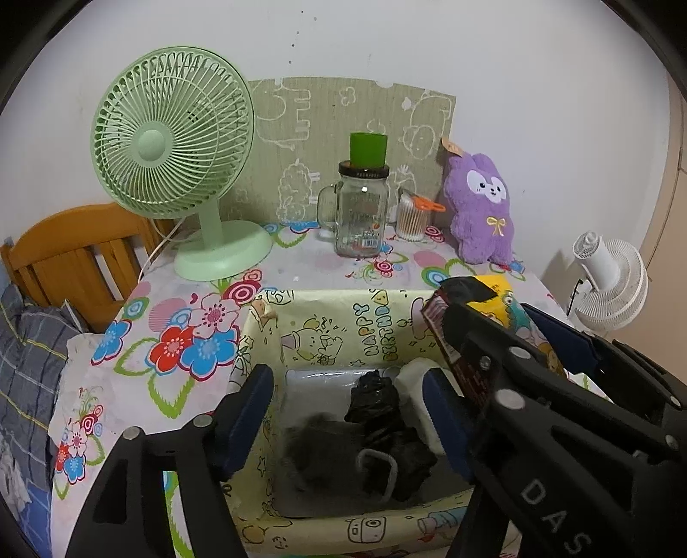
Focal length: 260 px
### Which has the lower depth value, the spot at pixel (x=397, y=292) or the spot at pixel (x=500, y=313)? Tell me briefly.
Looks like the spot at pixel (x=500, y=313).

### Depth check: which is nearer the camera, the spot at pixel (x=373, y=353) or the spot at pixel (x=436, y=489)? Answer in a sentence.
The spot at pixel (x=436, y=489) is closer.

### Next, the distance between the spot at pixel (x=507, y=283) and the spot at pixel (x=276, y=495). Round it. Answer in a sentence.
They're about 0.19 meters apart.

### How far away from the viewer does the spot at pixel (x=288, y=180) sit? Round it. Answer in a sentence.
The depth is 0.44 meters.

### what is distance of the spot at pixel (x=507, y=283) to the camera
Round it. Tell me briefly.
Somewhere near 0.12 meters.

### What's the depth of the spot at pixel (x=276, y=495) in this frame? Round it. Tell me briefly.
About 0.14 meters.

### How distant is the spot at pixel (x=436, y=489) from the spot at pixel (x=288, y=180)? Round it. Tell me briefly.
0.50 meters or so.

